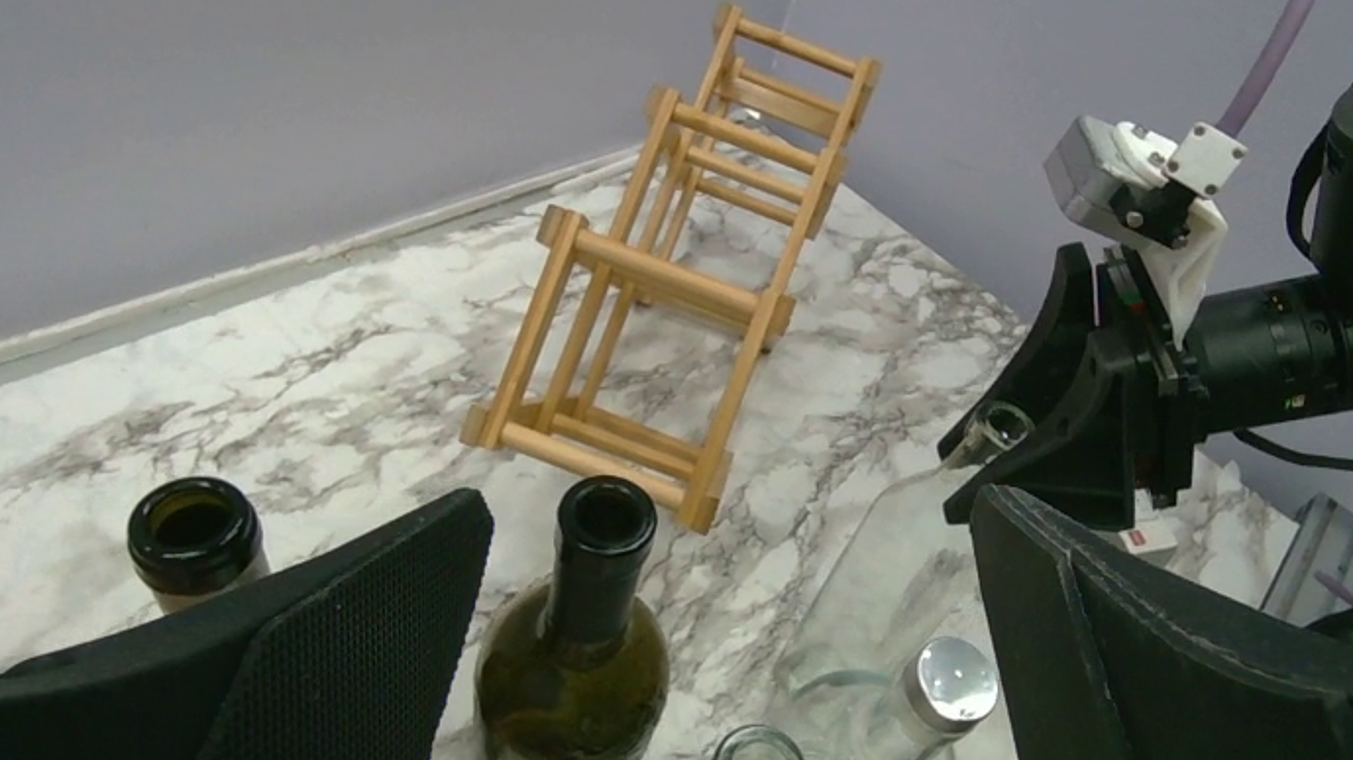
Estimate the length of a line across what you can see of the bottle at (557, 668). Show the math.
True size ≈ 6.9 cm
Edges: (480, 665), (668, 673)
Size in the image = sqrt((668 - 480)^2 + (673 - 665)^2) = 188 px
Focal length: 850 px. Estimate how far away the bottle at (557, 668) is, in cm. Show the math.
Depth = focal length * true size / size in the image = 850 * 6.9 / 188 = 31.2 cm
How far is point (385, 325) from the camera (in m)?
0.653
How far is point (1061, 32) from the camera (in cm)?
79.2
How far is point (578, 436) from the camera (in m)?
0.524
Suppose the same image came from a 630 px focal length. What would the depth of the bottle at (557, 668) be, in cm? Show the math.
Depth = focal length * true size / size in the image = 630 * 6.9 / 188 = 23.1 cm
